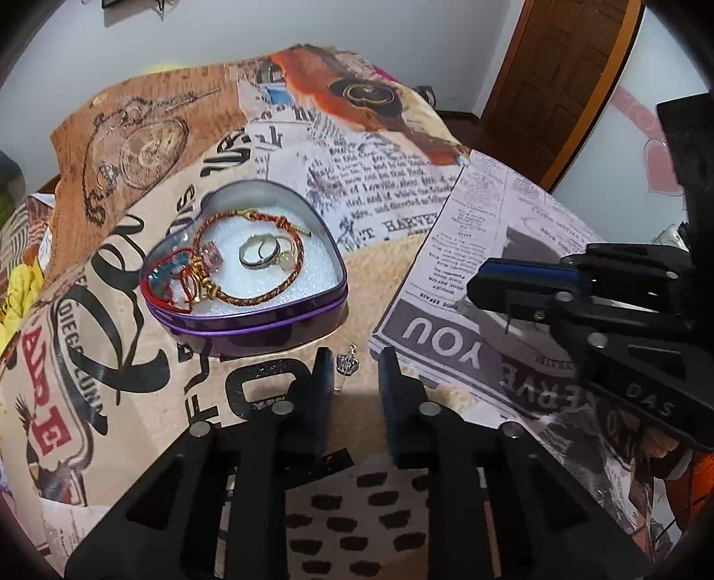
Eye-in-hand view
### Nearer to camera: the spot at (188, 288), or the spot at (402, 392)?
the spot at (402, 392)

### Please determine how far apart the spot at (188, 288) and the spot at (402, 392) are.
10.1 centimetres

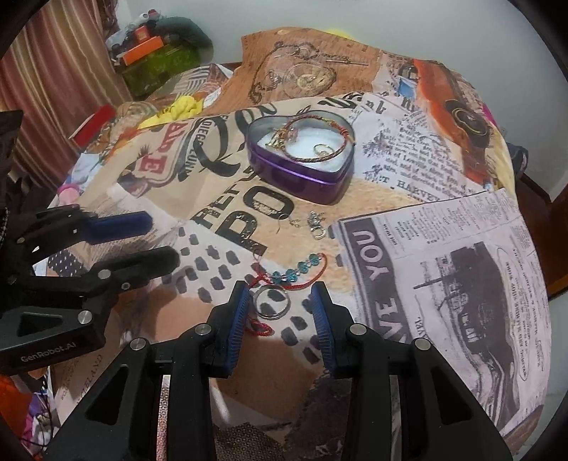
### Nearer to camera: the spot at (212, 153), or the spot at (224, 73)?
the spot at (212, 153)

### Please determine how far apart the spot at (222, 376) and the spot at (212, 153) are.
24.9 centimetres

